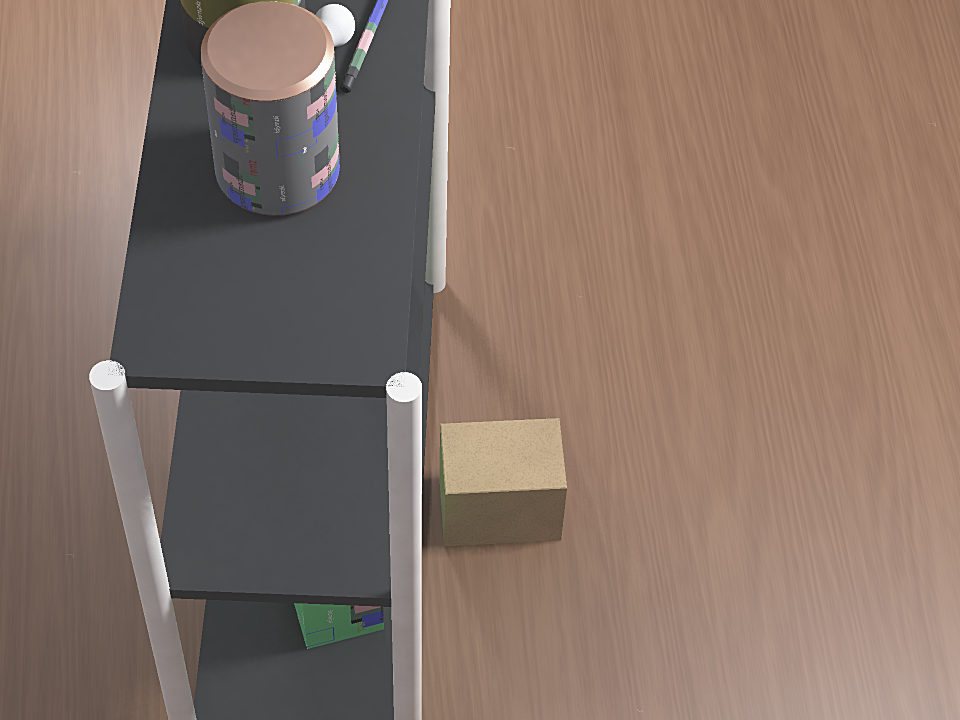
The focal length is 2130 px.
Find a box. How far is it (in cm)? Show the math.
Location: (502, 482)
Opposite edges: (440, 485), (565, 479)
Span in the image = √((565 - 440)² + (485 - 479)²) = 125 px
Physical span ≈ 9.7 cm
Depth = focal length × physical span / span in the image = 2130 × 9.7 / 125 = 165.3 cm
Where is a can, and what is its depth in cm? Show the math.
Location: (272, 107)
Opposite edges: (207, 111), (336, 105)
Span in the image = √((336 - 207)² + (111 - 105)²) = 129 px
Physical span ≈ 7.2 cm
Depth = focal length × physical span / span in the image = 2130 × 7.2 / 129 = 118.9 cm
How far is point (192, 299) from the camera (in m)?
1.217
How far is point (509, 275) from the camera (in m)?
1.874
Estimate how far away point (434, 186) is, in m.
1.739
